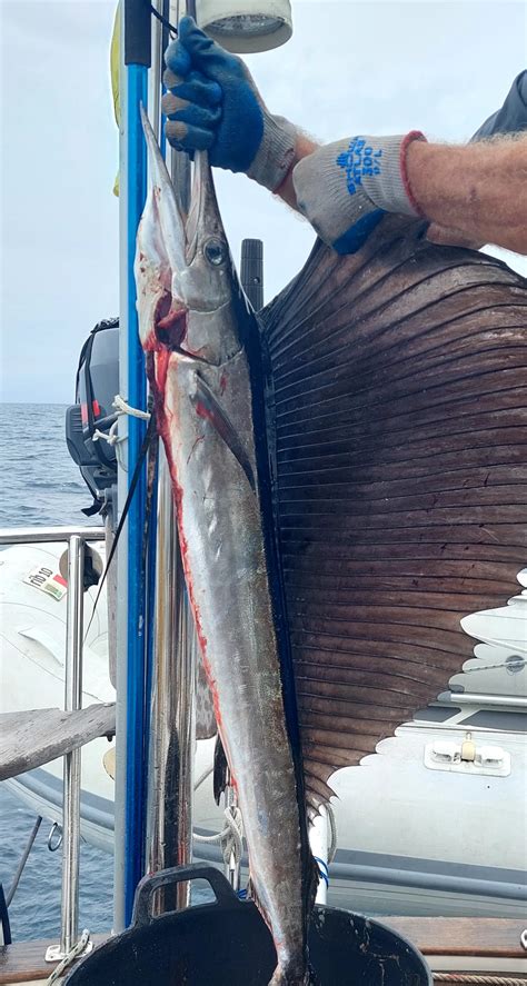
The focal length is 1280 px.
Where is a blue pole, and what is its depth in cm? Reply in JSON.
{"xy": [138, 505], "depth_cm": 175.5}
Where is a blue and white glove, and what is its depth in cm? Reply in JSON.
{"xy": [221, 110], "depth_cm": 151.7}
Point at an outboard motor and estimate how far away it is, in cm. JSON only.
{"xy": [95, 411], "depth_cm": 241.9}
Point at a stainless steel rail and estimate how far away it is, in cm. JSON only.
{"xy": [73, 755], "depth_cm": 206.2}
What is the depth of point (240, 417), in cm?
154.0
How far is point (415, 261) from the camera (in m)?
1.500
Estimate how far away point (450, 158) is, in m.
1.452
